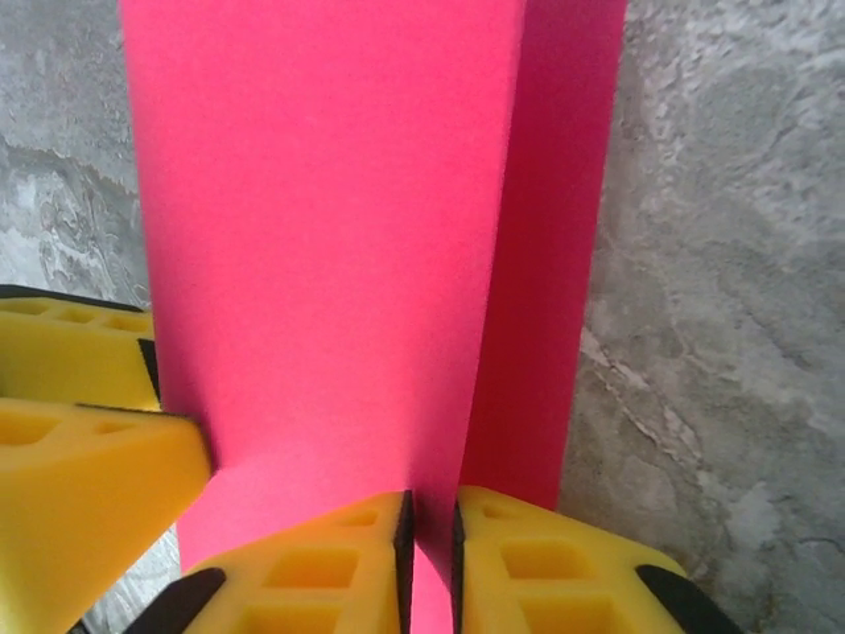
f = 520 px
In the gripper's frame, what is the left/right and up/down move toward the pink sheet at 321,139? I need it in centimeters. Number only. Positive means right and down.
[-1.7, -6.3]

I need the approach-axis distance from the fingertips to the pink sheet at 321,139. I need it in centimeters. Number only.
1.7

